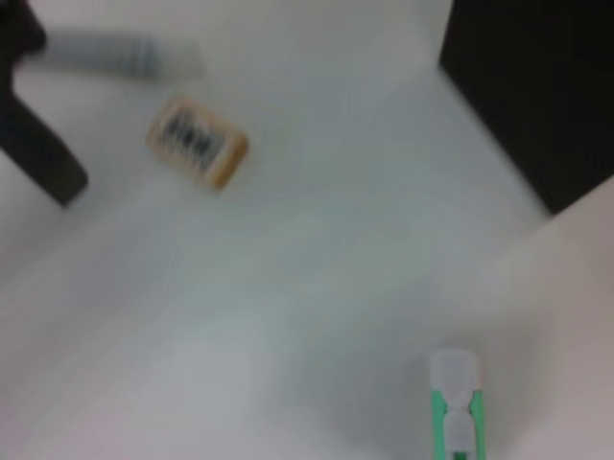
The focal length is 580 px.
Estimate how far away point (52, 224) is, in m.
0.226
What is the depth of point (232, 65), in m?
0.229
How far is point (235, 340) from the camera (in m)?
0.213
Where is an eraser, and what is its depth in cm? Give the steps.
Pixel: (193, 139)
Edge pixels: (156, 116), (237, 167)
Span in the image = √((237 - 156)² + (167 - 116)²) = 96 px
Actual span ≈ 3.5 cm
Depth = focal length · actual span / span in the image = 580 · 3.5 / 96 = 21.1 cm
